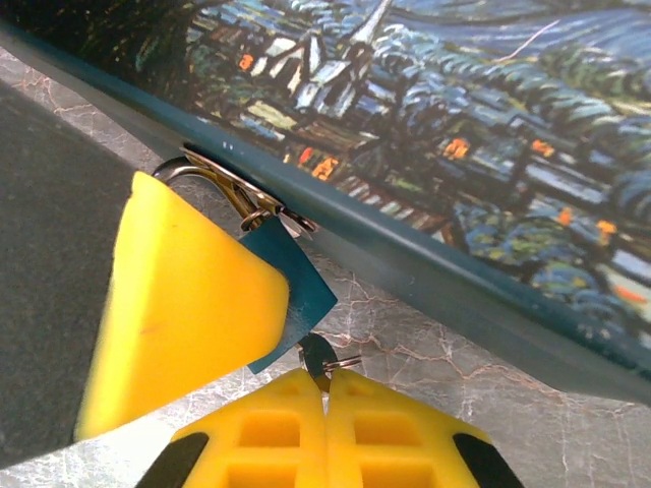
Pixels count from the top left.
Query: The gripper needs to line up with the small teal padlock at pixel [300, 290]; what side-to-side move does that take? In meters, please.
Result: left 0.007
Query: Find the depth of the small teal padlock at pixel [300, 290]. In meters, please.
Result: 0.085
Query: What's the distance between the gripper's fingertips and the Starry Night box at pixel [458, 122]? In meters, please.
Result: 0.067
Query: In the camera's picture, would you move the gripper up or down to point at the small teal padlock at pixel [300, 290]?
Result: up
